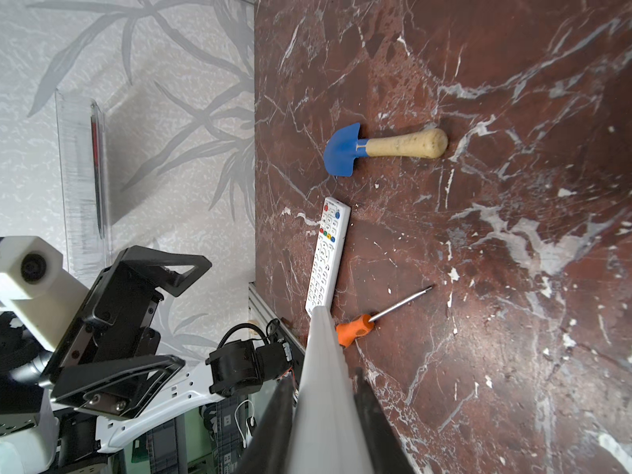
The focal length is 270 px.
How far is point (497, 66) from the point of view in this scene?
0.636 ft

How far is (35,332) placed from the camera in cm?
19.9

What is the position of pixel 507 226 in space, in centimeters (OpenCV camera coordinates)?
(14.1, -0.7, 19.3)

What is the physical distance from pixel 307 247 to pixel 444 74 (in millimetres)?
313

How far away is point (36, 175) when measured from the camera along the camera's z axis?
1.873ft

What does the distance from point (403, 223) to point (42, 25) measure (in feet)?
2.566

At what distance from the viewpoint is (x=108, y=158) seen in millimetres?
624

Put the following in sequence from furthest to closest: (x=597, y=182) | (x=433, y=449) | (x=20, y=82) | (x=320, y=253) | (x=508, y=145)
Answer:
(x=20, y=82) → (x=320, y=253) → (x=433, y=449) → (x=508, y=145) → (x=597, y=182)

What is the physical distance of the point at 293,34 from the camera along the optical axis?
1.569 ft

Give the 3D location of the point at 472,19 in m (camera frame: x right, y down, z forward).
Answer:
(0.123, -0.159, 0.208)

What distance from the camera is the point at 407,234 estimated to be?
10.83 inches

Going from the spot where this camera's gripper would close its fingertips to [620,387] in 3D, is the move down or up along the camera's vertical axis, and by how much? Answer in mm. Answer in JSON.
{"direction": "down", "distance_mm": 28}

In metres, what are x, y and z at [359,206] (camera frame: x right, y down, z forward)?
(0.056, -0.036, 0.343)

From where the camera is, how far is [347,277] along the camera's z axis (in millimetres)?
372

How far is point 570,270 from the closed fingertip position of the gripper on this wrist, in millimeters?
176

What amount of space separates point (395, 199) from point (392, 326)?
0.437 feet

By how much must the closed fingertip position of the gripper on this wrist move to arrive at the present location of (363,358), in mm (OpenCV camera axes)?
(62, 99, 257)

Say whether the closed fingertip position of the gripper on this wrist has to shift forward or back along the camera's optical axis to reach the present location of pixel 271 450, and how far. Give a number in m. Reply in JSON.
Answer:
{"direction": "back", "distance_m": 0.031}

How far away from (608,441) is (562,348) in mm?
49

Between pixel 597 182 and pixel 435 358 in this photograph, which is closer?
pixel 597 182

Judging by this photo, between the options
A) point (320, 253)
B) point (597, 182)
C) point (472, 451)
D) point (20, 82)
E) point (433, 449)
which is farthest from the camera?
point (20, 82)

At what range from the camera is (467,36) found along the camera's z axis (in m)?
0.213

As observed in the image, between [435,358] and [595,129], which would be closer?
[595,129]

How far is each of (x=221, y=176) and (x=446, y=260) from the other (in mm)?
657

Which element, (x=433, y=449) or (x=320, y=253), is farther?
(x=320, y=253)

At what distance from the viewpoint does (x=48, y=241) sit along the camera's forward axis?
596 millimetres

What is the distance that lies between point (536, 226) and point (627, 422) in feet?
0.367
